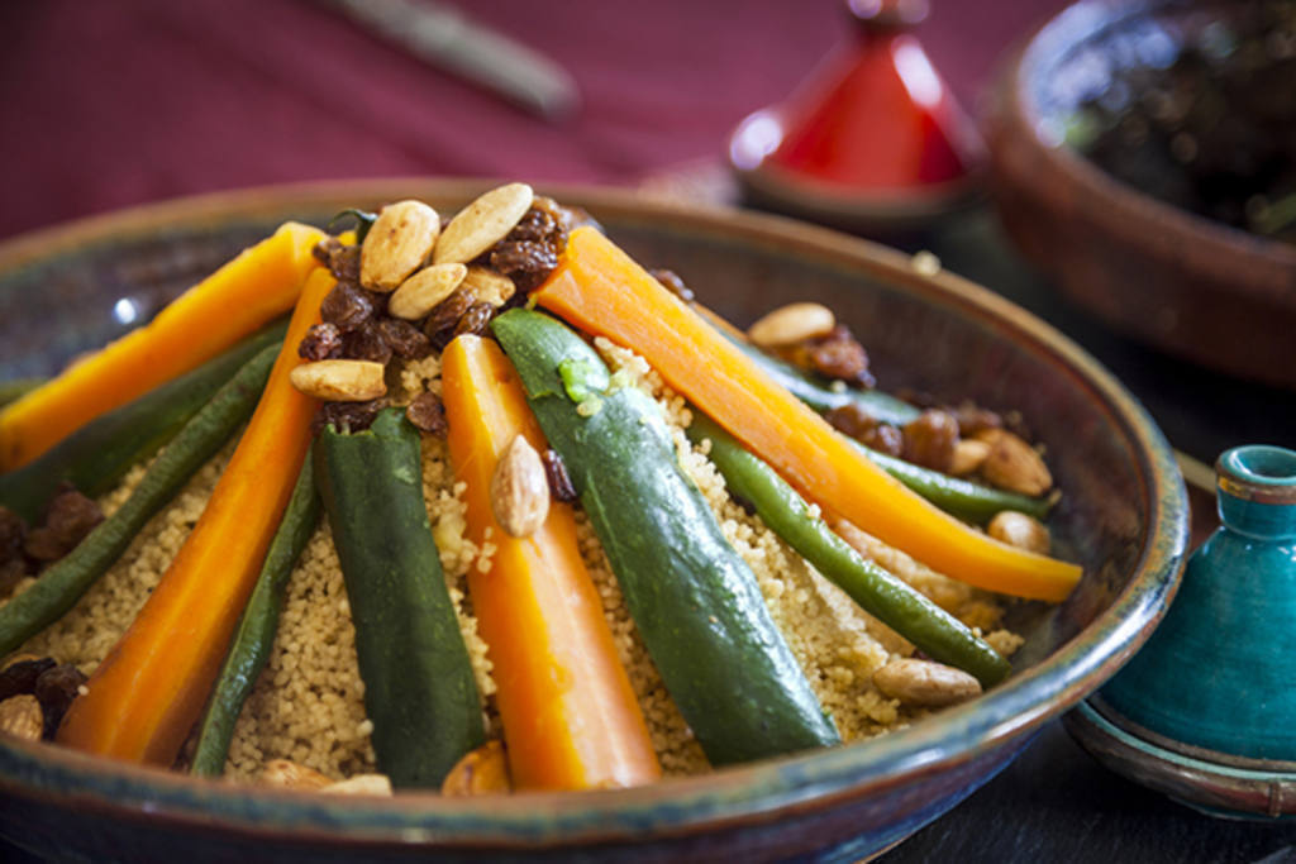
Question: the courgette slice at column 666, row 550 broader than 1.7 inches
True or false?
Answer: false

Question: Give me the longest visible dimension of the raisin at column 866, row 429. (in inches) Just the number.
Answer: 0.8

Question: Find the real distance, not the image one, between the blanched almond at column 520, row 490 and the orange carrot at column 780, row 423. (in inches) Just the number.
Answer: 2.8

